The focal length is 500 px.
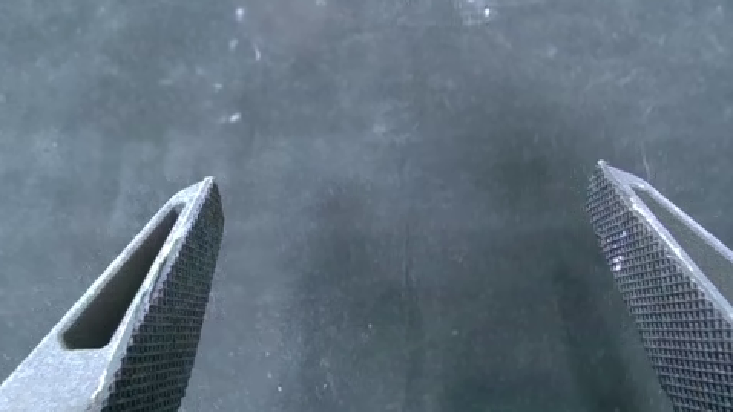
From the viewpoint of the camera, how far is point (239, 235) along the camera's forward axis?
7.97 inches

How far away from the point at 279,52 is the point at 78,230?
119 mm

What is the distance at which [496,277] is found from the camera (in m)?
0.194

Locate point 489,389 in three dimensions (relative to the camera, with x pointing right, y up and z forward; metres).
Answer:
(0.044, -0.066, 0.178)

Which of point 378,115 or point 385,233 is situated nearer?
point 385,233

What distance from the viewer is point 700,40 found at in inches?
9.36

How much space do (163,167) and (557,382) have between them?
181 millimetres

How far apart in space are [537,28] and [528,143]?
66 millimetres

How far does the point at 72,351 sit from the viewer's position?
7.4 centimetres

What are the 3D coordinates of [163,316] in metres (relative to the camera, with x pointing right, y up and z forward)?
(-0.036, -0.020, 0.088)

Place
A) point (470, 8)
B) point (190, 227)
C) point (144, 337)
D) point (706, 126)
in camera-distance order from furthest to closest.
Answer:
point (470, 8)
point (706, 126)
point (190, 227)
point (144, 337)

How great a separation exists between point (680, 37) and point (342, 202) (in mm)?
184

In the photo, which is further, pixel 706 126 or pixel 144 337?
pixel 706 126

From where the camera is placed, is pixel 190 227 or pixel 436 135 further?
pixel 436 135

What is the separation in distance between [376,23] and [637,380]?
19.1 cm

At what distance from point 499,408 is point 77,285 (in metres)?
0.168

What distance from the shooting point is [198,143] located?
8.63 inches

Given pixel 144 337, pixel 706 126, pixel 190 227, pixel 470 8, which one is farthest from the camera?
pixel 470 8

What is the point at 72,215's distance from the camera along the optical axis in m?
0.207

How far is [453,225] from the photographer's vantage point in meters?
0.202

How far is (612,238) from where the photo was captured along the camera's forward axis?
113 mm

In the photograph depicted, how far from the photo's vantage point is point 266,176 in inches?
8.35

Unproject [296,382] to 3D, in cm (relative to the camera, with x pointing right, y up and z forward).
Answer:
(-2.5, -6.4, 18.1)
